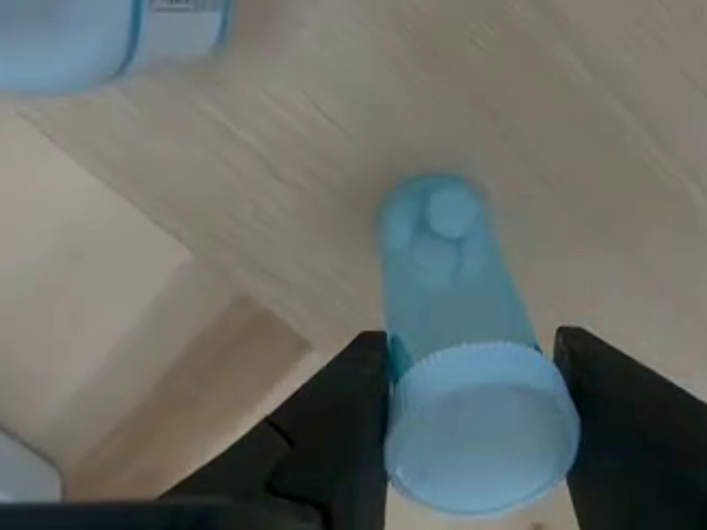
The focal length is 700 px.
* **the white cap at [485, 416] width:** 2.3 centimeters
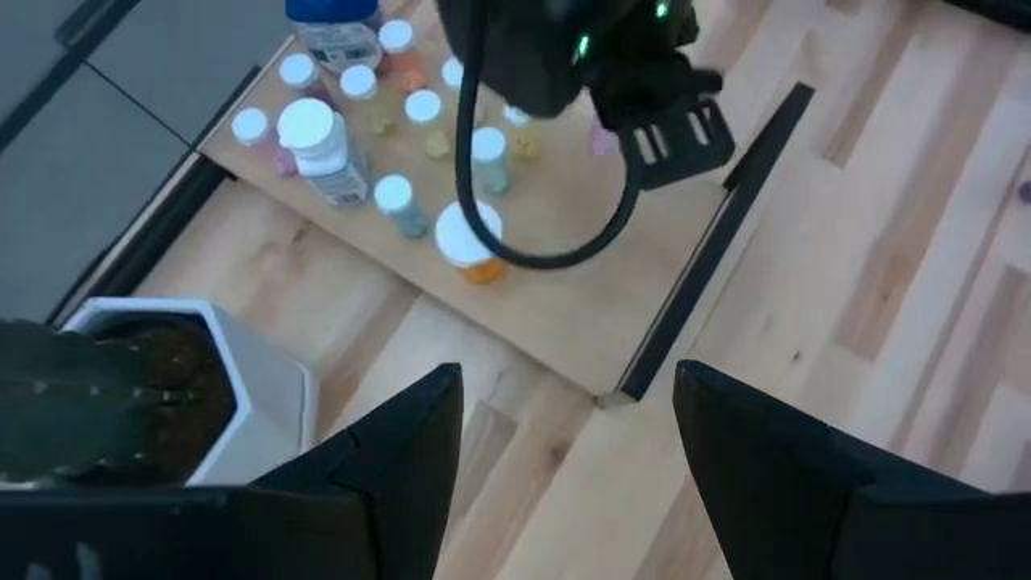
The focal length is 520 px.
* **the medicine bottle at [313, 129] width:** 4.4 centimeters
